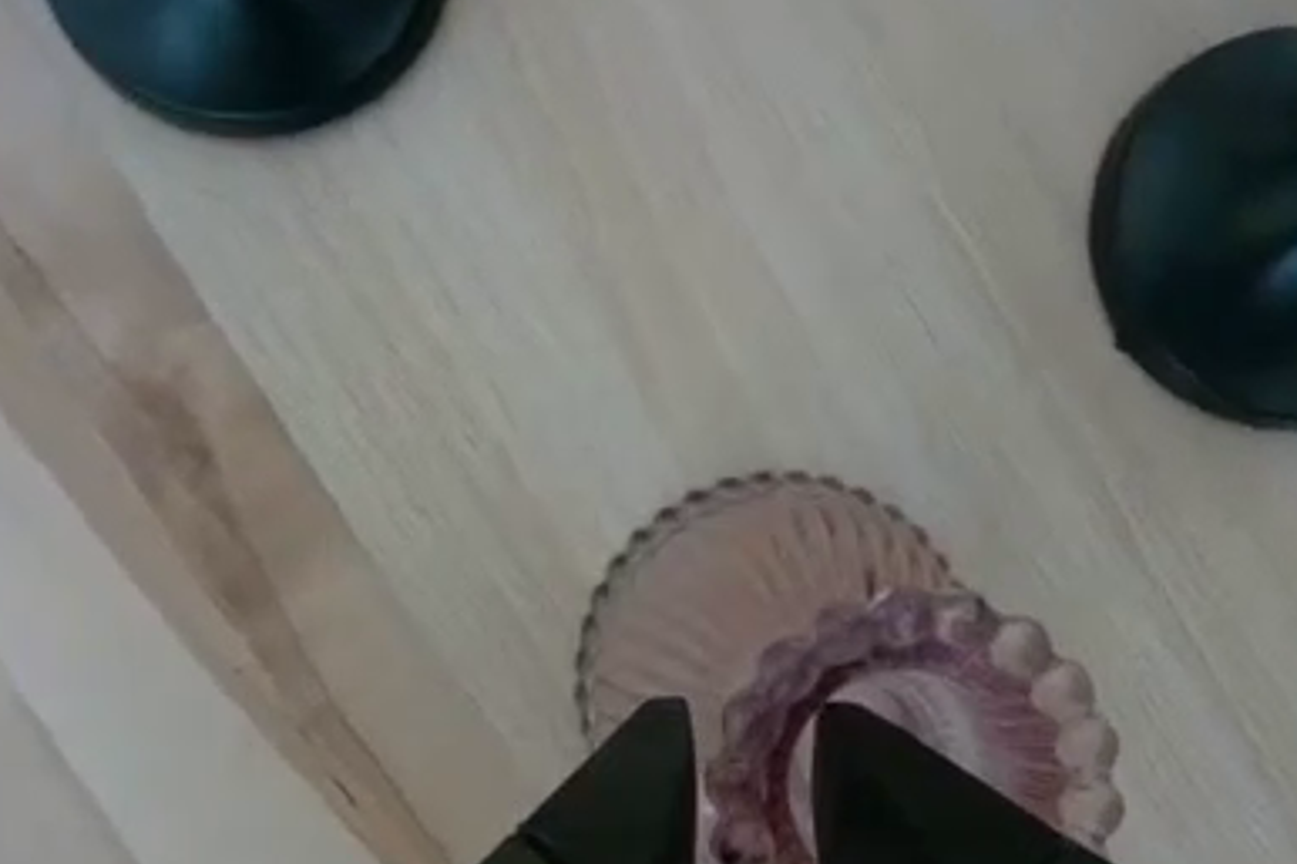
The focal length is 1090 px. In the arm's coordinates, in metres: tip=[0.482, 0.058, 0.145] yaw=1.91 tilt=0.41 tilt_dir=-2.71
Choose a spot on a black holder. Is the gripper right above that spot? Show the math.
Black holder: pixel (1295, 193)
Where the gripper would land: (730, 674)
Offset right in the image ~ 0.108 m
Offset up in the image ~ 0.093 m
Image right, in the arm's axes = (cos(yaw), sin(yaw)) = (cos(1.91), sin(1.91)) = (-0.333, 0.943)
Image up, in the arm's axes = (-sin(yaw), cos(yaw)) = (-0.943, -0.333)
Move = offset right * image right + offset up * image up = 0.108 * (-0.333, 0.943) + 0.093 * (-0.943, -0.333) = (-0.124, 0.071) m
Goal = tip + move = (0.482, 0.058) + (-0.124, 0.071) = (0.358, 0.129) m
Length of the move = sqrt((-0.124)**2 + 0.071**2) = 0.143 m
Lined up (within 0.02 m)? 0.143 >= 0.02, so no
